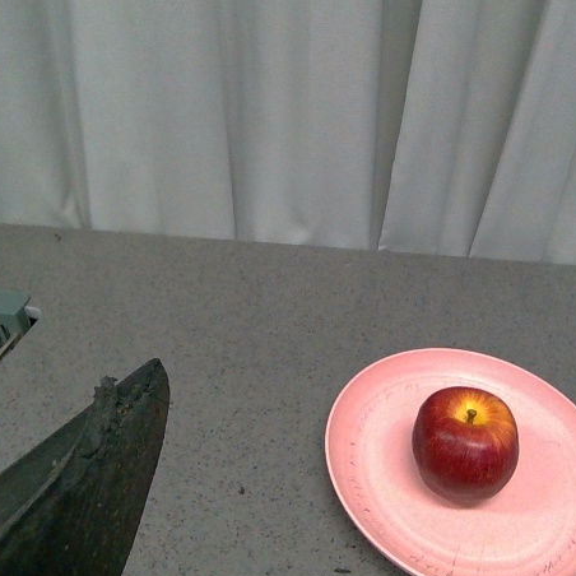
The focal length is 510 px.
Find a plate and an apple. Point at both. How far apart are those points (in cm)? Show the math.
Plate: pixel (551, 526), depth ~ 37.0 cm
Apple: pixel (465, 431), depth ~ 35.5 cm
Gap across the image ~ 10.1 cm
Depth gap = 37.0 - 35.5 = 1.5 cm
Total distance = sqrt(gap across the image**2 + depth gap**2) = sqrt(10.1**2 + 1.5**2) = 10.2 cm
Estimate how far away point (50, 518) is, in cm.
6.4
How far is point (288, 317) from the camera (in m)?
0.578
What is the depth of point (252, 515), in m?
0.372
